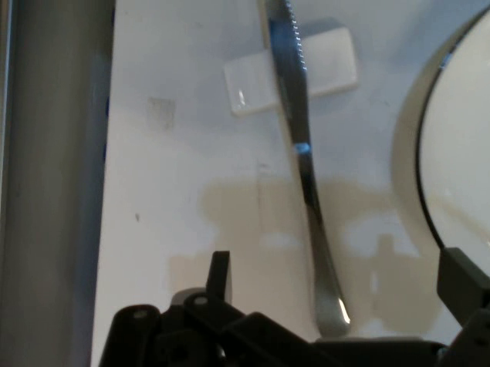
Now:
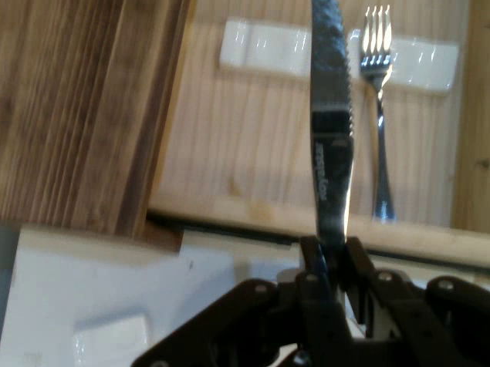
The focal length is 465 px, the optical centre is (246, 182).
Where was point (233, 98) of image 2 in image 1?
out of view
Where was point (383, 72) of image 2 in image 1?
out of view
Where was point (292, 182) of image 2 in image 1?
out of view
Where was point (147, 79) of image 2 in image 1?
out of view
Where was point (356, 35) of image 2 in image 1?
out of view
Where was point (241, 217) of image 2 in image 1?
out of view
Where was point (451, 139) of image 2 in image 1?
out of view
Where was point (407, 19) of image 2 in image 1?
out of view
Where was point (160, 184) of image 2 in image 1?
out of view
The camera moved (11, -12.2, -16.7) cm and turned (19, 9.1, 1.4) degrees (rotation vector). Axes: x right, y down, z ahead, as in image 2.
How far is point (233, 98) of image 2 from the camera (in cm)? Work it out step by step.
In image 1: out of view, so can't triangulate
Depth by eye: about 46.8 cm
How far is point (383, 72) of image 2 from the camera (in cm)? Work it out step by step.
In image 1: out of view, so can't triangulate
Depth by eye: about 43.3 cm
